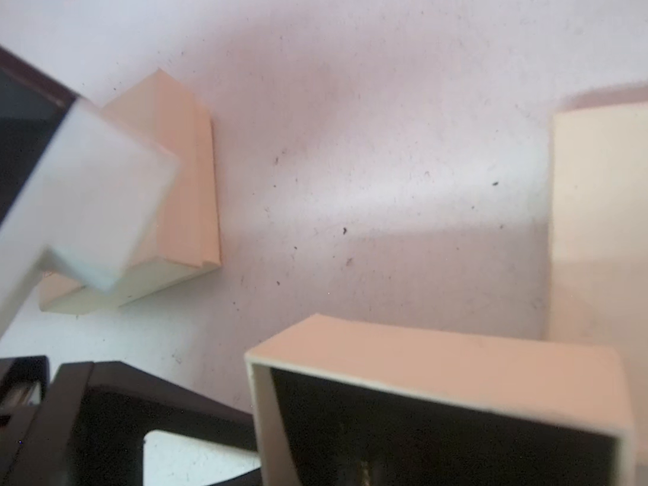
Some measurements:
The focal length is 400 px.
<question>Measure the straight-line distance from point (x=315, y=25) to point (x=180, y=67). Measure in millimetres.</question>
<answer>approx 100 millimetres</answer>
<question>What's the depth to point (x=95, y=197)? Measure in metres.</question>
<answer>0.085 metres.</answer>
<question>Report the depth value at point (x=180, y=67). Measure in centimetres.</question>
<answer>Somewhere near 26.3 centimetres.</answer>
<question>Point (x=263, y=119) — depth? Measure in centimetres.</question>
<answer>Somewhere near 21.5 centimetres.</answer>
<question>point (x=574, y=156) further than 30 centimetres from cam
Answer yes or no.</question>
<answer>No.</answer>
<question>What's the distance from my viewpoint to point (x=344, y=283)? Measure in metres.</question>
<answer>I'd estimate 0.168 metres.</answer>
